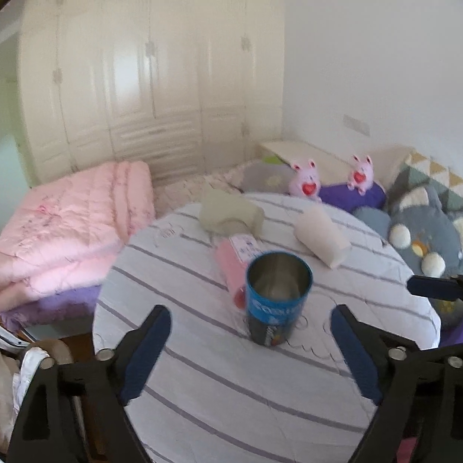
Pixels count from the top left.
What displacement of the pink bottle at pixel (234, 252), in camera-frame left/right, up/down and forward/back, would make it coincide with the white paper cup at pixel (315, 229)? (in mm) A rough figure will do. -> 127 millimeters right, 36 millimeters up and 57 millimeters forward
to bring the blue metal cup at pixel (277, 278) to the white paper cup at pixel (315, 229), closer to camera or farther from camera? -> farther
Is the blue metal cup at pixel (277, 278) too wide to be grasped by fingers that can open only to 30 millimeters? (yes/no) -> yes
